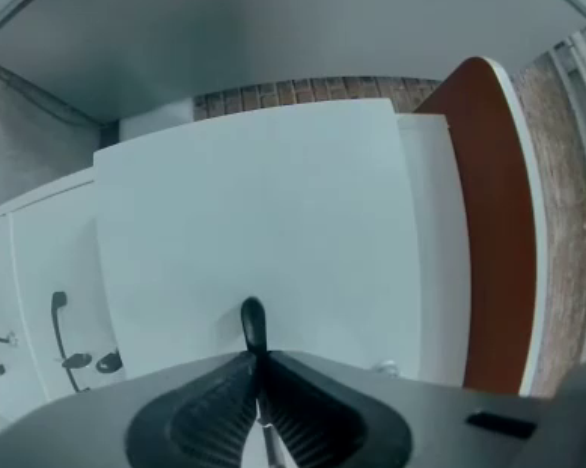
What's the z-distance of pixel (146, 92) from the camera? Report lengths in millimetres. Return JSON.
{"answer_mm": 514}
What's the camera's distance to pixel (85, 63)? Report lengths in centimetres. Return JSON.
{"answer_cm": 32.1}
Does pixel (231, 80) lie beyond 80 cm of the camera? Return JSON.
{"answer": false}
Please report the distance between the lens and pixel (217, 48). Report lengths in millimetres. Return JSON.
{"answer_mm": 435}
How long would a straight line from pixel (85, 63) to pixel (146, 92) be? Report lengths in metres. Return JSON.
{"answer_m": 0.201}
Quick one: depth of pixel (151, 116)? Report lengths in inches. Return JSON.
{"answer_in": 24.6}
